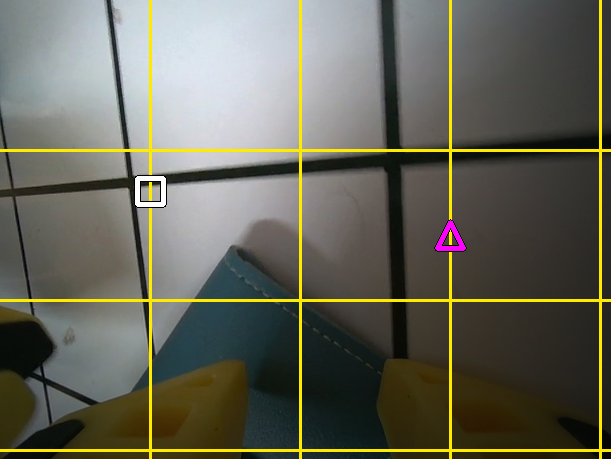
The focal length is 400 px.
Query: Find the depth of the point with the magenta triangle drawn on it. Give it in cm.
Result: That's 8.5 centimetres.
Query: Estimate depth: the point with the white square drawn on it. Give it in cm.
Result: Around 13.8 centimetres.
